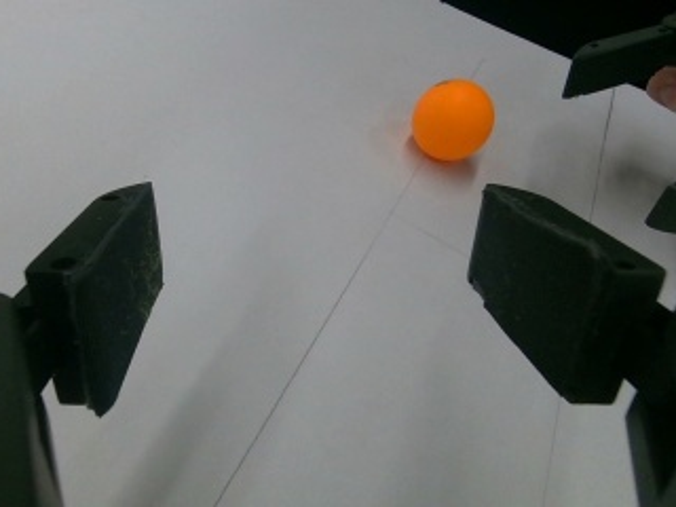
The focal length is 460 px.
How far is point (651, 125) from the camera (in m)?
0.321
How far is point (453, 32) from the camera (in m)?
0.347
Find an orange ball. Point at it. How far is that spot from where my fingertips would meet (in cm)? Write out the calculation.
Where the fingertips would meet: pixel (307, 234), depth ≈ 10.8 cm
Orange ball: pixel (453, 119), depth ≈ 22.0 cm
Ahead = object depth − fingertip depth = 22.0 − 10.8 = 11.2 cm
Right of the fingertips ≈ 7.5 cm
Down from the fingertips ≈ -6.0 cm
Total distance = √(ahead² + right² + down²) = √(11.2² + 7.5² + (-6.0)²) = 14.8 cm
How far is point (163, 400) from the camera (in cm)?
14.5
